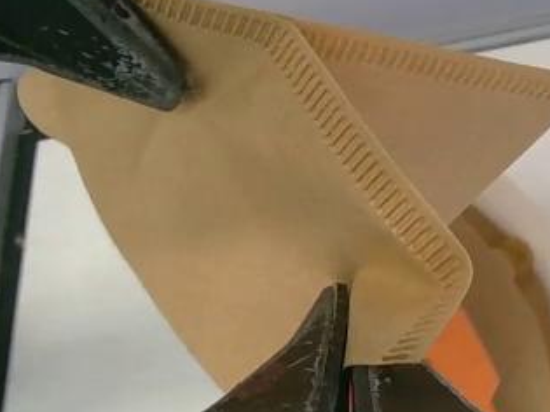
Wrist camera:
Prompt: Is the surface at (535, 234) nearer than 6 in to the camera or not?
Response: no

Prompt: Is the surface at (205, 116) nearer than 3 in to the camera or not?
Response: no

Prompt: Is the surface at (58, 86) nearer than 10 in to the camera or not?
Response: yes

